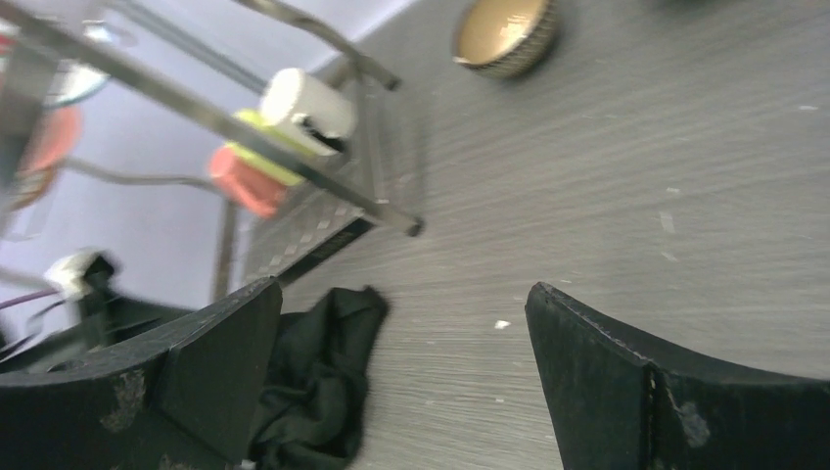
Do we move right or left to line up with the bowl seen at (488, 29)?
Right
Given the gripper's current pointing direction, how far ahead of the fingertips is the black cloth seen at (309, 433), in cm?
About 3.7 centimeters
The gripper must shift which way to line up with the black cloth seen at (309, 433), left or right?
Left
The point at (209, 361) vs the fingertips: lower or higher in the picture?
Lower
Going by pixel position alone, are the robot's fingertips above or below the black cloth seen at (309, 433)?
Above
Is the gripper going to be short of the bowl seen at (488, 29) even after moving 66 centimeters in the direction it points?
No
